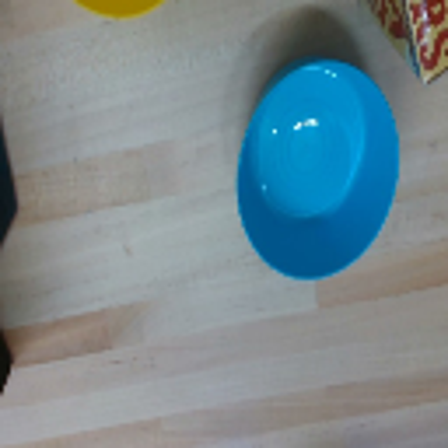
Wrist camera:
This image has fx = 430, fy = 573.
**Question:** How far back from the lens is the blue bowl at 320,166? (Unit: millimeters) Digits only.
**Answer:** 354

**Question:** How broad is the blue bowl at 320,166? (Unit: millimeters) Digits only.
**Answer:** 118

